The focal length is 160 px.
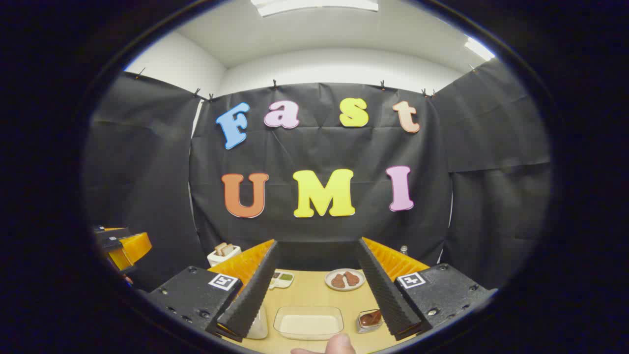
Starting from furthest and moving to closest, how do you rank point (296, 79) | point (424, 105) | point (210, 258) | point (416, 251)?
1. point (296, 79)
2. point (424, 105)
3. point (416, 251)
4. point (210, 258)

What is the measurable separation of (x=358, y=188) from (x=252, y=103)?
3.316ft

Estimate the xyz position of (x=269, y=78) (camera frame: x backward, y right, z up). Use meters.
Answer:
(-1.165, -0.438, 1.091)

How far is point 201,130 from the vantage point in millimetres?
826

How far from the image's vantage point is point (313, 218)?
0.910 m

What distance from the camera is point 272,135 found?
99.0 cm

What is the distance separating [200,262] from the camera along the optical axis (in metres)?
0.752

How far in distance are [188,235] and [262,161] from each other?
2.546 feet

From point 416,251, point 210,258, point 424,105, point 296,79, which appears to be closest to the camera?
point 210,258

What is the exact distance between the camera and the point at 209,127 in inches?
33.65

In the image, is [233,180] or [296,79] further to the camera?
[296,79]

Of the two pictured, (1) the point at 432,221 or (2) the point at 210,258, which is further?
(1) the point at 432,221

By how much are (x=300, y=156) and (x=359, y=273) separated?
2.817ft

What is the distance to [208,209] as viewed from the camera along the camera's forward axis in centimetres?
84.6

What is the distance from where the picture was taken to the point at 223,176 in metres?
0.915

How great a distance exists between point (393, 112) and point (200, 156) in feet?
4.617

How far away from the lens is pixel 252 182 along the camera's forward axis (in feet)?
3.093

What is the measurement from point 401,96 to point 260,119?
3.748ft

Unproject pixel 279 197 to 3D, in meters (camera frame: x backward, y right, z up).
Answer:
(-0.930, -0.218, -0.119)

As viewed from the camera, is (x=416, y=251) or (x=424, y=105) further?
(x=424, y=105)

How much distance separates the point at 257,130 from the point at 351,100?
2.354 ft

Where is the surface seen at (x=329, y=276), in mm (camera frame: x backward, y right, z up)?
(-698, 77, -582)

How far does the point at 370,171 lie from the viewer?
3.073 feet
